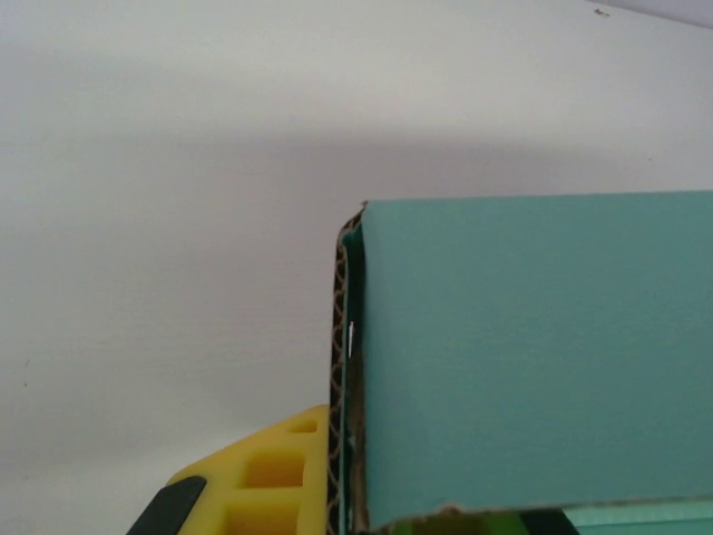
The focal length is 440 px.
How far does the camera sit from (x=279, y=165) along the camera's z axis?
24.0 centimetres

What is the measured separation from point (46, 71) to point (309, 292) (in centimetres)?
17.4

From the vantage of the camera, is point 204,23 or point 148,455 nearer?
point 148,455

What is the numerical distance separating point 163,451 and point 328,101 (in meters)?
0.210

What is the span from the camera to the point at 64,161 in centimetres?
20.2

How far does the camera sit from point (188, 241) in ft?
0.675

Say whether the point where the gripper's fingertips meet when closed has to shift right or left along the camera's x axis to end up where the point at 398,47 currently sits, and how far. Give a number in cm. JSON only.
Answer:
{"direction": "right", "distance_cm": 3.1}

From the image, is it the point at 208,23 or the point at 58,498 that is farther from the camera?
the point at 208,23

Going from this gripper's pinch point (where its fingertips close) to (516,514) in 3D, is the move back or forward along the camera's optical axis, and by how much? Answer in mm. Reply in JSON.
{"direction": "back", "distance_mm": 40}

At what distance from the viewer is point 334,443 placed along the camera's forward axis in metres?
0.073

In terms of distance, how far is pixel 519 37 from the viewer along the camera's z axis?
375 millimetres

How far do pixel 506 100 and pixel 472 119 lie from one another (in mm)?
44

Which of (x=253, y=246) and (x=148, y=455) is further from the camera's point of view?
(x=253, y=246)

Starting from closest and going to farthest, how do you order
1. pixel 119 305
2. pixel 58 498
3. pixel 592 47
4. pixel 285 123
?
1. pixel 58 498
2. pixel 119 305
3. pixel 285 123
4. pixel 592 47

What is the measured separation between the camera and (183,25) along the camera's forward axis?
0.260 metres

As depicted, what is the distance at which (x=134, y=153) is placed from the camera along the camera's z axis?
21.5 centimetres

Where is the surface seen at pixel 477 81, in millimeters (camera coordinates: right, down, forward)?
(94, -140, 329)

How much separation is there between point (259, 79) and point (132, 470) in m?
0.215

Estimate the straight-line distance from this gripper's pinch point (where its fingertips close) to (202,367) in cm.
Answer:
11.3

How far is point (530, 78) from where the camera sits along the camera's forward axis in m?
0.354

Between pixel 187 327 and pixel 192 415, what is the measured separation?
37 mm

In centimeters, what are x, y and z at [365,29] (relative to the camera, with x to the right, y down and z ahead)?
(0.9, -17.1, 31.3)

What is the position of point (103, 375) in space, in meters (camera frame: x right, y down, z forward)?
(-0.099, 0.043, 0.172)

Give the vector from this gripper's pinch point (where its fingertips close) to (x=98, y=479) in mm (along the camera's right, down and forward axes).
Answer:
(-95, 43, 64)

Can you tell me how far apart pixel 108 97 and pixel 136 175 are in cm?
5.0

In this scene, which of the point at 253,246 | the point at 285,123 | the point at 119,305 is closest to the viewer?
the point at 119,305

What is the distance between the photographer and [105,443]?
0.163m
